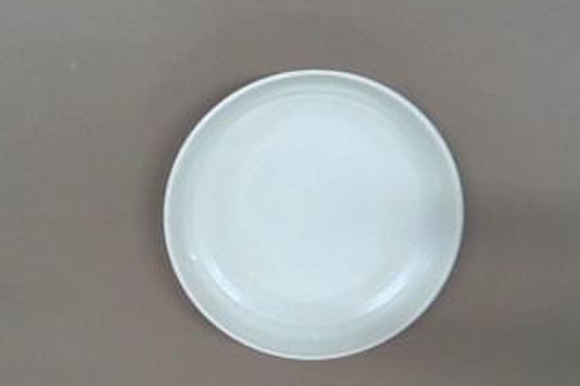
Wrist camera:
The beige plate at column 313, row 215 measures 199 mm across.
